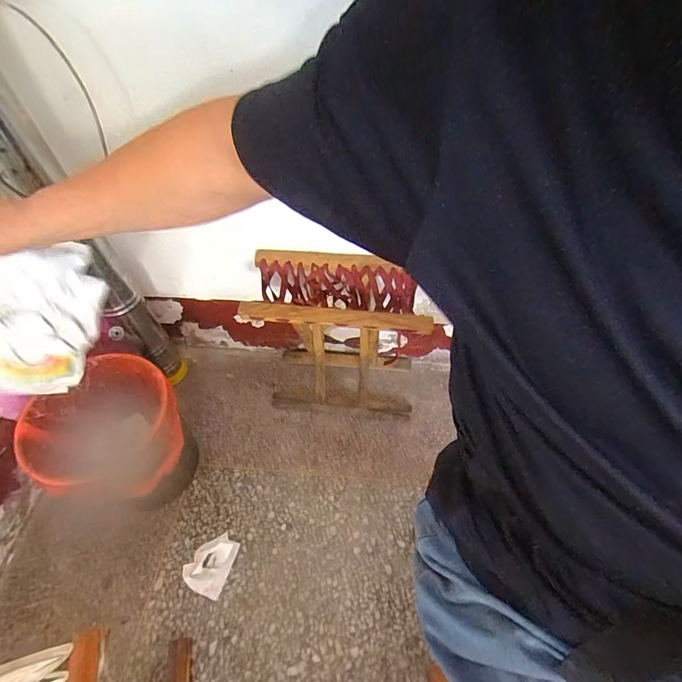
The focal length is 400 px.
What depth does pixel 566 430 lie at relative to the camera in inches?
9.34

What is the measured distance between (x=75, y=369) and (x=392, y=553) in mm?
633

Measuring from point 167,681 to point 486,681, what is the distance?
1.965 ft

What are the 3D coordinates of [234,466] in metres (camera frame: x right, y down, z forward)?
(-0.237, 0.278, 0.888)

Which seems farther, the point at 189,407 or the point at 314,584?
the point at 189,407

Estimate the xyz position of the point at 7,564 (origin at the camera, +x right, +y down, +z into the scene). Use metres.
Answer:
(-0.641, 0.429, 0.768)

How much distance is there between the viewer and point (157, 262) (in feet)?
2.758

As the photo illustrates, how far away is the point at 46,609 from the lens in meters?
0.731

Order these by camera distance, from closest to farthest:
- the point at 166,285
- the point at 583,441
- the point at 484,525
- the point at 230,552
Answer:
the point at 583,441
the point at 484,525
the point at 230,552
the point at 166,285

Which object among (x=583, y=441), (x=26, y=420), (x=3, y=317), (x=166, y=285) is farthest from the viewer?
(x=166, y=285)

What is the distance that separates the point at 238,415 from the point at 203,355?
8.35 inches

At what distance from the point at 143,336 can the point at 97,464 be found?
0.319 m

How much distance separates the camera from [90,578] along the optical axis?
2.511 ft

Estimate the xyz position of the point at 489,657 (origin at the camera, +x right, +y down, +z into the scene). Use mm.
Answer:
(120, 255, 323)

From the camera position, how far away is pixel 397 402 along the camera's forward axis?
3.143ft

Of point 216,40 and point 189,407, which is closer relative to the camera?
point 216,40

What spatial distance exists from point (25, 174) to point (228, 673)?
2.729ft

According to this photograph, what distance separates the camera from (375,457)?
2.923ft

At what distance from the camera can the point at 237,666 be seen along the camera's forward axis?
0.669 meters

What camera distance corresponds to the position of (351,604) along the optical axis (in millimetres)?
719

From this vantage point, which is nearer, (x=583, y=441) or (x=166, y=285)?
(x=583, y=441)

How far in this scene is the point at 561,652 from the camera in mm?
296

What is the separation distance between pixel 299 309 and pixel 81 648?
513mm
